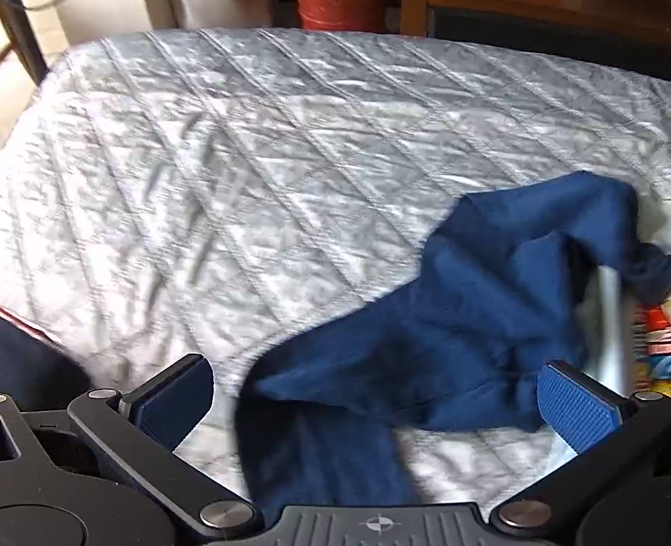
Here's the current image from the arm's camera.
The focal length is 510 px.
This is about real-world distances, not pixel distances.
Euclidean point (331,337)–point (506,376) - 10.1 centimeters.
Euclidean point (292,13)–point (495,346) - 98.6 centimeters.
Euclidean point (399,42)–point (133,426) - 48.1 centimeters.
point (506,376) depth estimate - 26.8 centimeters.
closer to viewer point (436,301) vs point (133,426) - Point (133,426).
